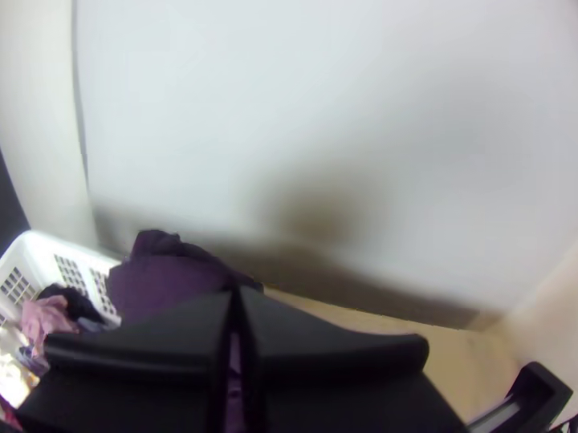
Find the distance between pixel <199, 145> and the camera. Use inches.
I'd say 24.3 inches.
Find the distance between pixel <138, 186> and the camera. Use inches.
I'd say 28.0 inches.
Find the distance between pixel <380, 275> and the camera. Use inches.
I'd say 32.1 inches.
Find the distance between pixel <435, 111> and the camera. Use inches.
I'd say 19.5 inches.
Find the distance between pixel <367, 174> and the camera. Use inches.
I'd say 24.2 inches.
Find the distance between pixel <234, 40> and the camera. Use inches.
I'd say 18.0 inches.
